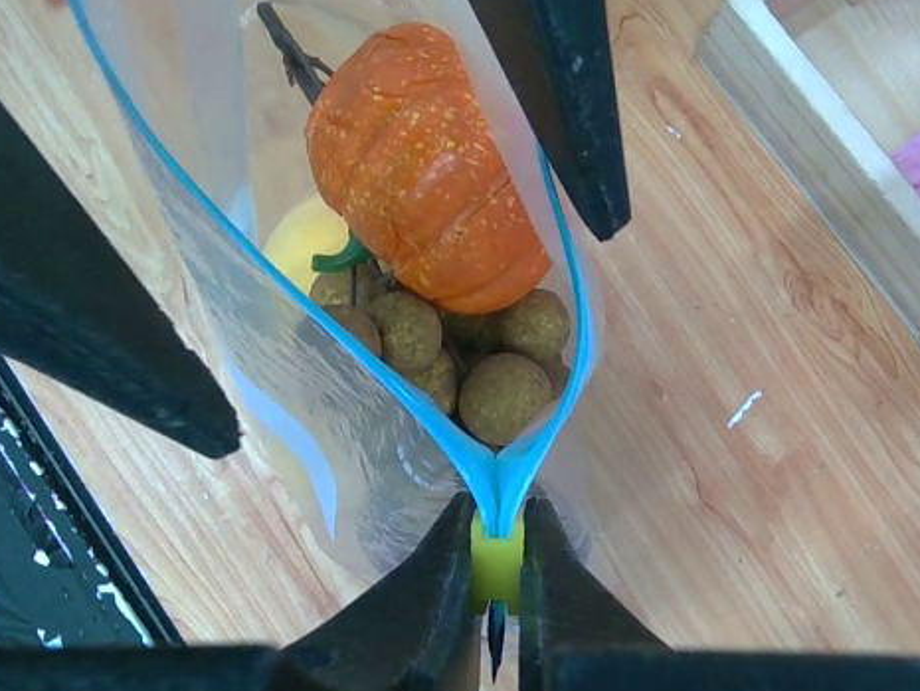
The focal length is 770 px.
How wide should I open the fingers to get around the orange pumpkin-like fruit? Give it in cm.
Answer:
4.1
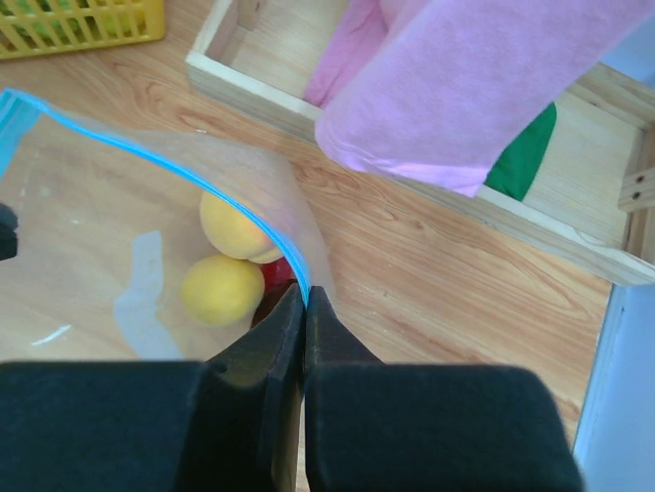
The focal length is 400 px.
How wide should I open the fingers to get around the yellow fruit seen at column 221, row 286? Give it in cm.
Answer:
6.3
